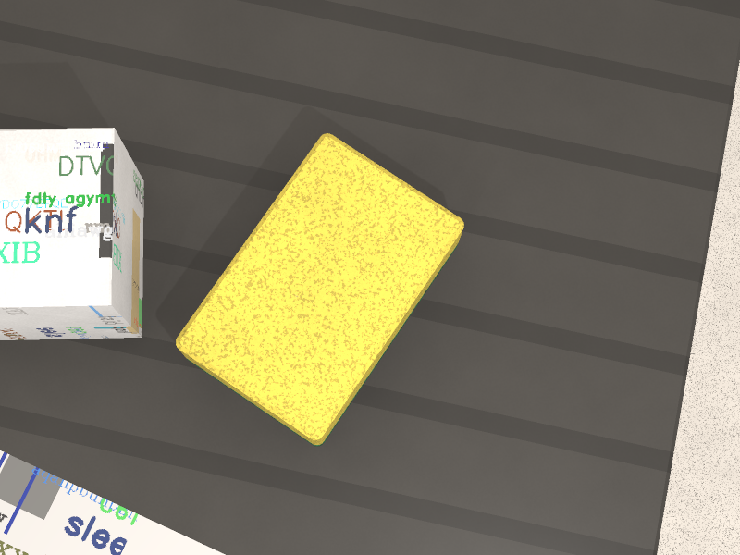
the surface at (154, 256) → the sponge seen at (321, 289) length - 8 cm.
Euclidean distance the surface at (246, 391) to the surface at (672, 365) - 18 cm.
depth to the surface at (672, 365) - 54 cm.
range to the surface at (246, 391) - 50 cm.
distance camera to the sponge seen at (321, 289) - 51 cm.
